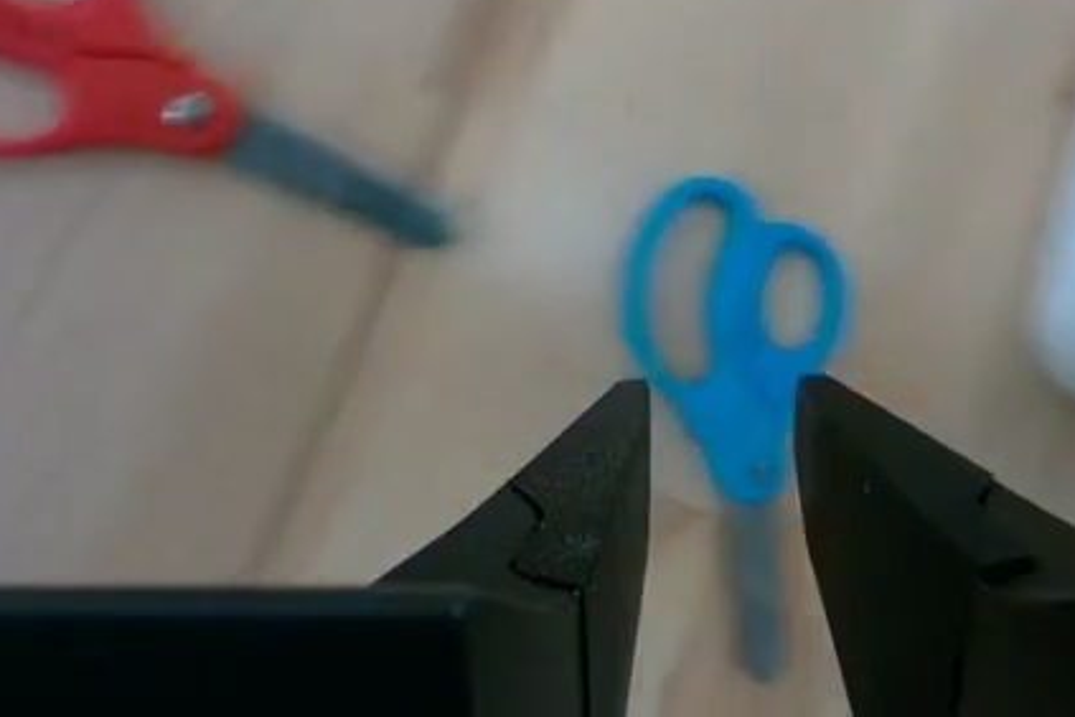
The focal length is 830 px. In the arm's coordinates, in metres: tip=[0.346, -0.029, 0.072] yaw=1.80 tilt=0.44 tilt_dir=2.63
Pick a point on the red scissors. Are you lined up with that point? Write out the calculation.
Red scissors: at (21, 44)
Spot straight below the gripper: (584, 340)
Error right in the image ≈ -0.109 m
Error up in the image ≈ 0.060 m
Image right, in the arm's axes = (cos(yaw), sin(yaw)) = (cos(1.80), sin(1.80)) = (-0.227, 0.974)
Image up, in the arm's axes = (-sin(yaw), cos(yaw)) = (-0.974, -0.227)
Move = error right · image right + error up · image up = -0.109 · (-0.227, 0.974) + 0.060 · (-0.974, -0.227) = (-0.034, -0.120) m
New position = tip + move = (0.346, -0.029) + (-0.034, -0.120) = (0.312, -0.149) m
Length of the move = √((-0.034)² + (-0.120)²) = 0.125 m
Lined up (within 0.02 m)? 0.125 ≥ 0.02, so no
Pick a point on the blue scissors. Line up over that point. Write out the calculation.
Blue scissors: at (725, 341)
Spot straight below the gripper: (584, 340)
Error right in the image ≈ 0.035 m
Error up in the image ≈ -0.001 m
Image right, in the arm's axes = (cos(yaw), sin(yaw)) = (cos(1.80), sin(1.80)) = (-0.227, 0.974)
Image up, in the arm's axes = (-sin(yaw), cos(yaw)) = (-0.974, -0.227)
Move = error right · image right + error up · image up = 0.035 · (-0.227, 0.974) + (-0.001) · (-0.974, -0.227) = (-0.007, 0.034) m
New position = tip + move = (0.346, -0.029) + (-0.007, 0.034) = (0.339, 0.005) m
Length of the move = √((-0.007)² + 0.034²) = 0.035 m
Lined up before moving (within 0.02 m)? 0.035 ≥ 0.02, so no
